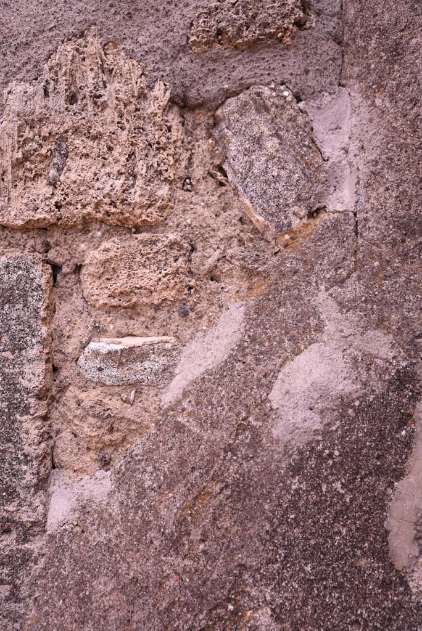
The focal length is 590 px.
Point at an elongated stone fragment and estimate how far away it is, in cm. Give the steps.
Pixel: (129, 361)
Edges: (78, 363), (177, 358)
Apparent size = √((177 − 78)² + (363 − 358)²) = 99 px
Actual size ≈ 18.3 cm
Distance from the camera = focal length × actual size / apparent size = 590 × 18.3 / 99 = 109.1 cm
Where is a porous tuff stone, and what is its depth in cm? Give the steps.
Pixel: (269, 154)
Edges: (245, 90), (296, 224)
Apparent size = √((296 − 245)² + (224 − 90)²) = 143 px
Actual size ≈ 26.2 cm
Distance from the camera = focal length × actual size / apparent size = 590 × 26.2 / 143 = 108.1 cm
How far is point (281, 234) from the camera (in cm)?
106.6
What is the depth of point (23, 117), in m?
1.11
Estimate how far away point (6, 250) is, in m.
1.13
